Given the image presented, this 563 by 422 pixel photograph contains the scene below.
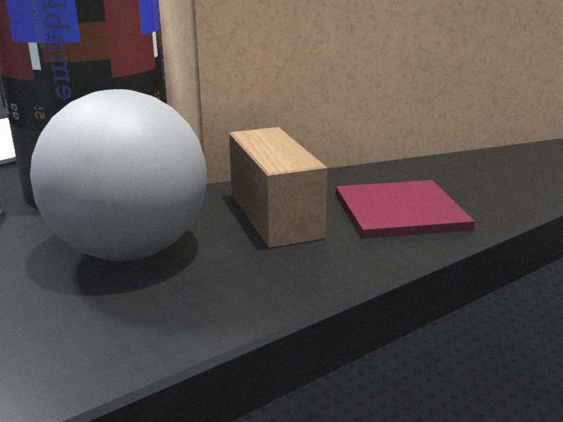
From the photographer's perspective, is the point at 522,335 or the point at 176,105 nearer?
the point at 176,105

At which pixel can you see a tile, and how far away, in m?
[402,209], 0.285 m

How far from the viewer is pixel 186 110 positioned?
353mm

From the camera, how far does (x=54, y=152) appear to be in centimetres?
21.6

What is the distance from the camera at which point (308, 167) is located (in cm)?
25.1

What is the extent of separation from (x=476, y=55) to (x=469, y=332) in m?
1.112

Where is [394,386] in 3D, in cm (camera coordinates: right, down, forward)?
(21.8, 33.9, 120.0)

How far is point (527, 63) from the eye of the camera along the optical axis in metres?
0.364

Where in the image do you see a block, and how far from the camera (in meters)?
[279,186], 0.249 meters

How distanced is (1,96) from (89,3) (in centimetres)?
24.6

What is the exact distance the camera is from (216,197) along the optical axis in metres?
0.310

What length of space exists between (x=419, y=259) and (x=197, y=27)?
0.150 meters

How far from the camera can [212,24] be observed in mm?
296

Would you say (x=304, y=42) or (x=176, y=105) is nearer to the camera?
(x=304, y=42)

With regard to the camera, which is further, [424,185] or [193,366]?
[424,185]

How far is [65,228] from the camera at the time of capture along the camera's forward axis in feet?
0.731

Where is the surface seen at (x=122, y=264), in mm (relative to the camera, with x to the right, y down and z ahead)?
(-63, 21, 248)

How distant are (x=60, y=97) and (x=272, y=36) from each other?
10.6cm

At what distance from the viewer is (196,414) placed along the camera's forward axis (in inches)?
7.66
